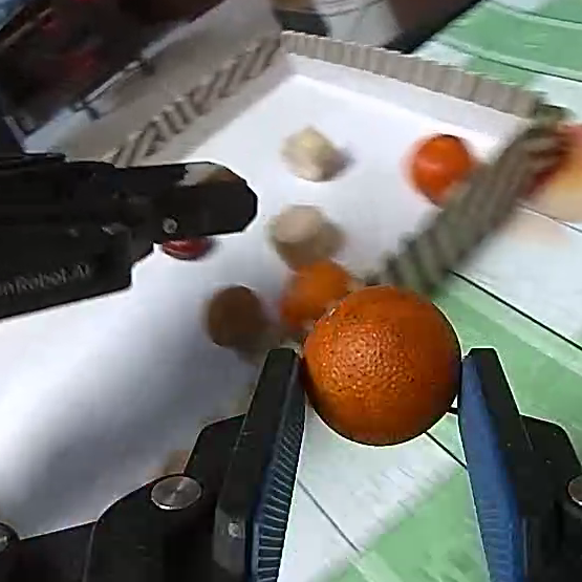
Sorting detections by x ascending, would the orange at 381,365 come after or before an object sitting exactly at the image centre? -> after
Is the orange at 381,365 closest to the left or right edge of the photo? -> right
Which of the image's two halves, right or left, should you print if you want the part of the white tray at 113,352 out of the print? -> right
